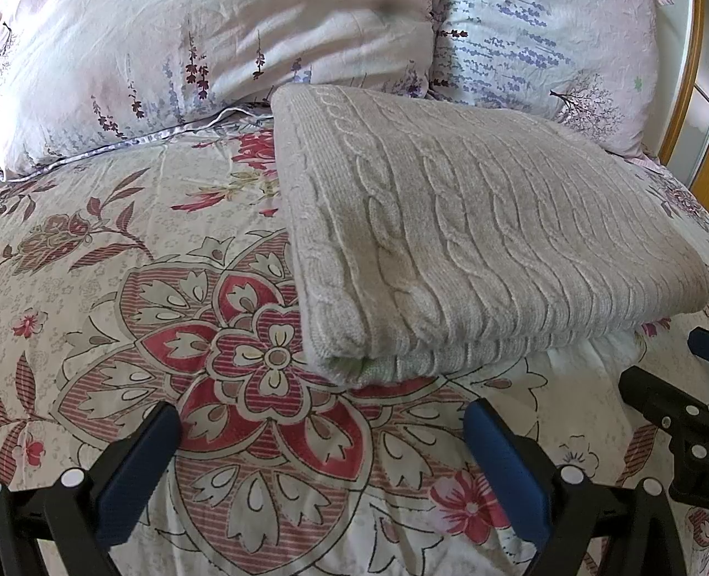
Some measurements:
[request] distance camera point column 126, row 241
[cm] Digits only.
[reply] 16.8
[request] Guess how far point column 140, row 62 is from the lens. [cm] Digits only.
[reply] 20.2
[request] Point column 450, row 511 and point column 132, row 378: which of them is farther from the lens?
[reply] point column 132, row 378
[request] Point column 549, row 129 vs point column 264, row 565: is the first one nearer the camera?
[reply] no
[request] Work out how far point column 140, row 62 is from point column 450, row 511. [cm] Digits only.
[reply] 36.2
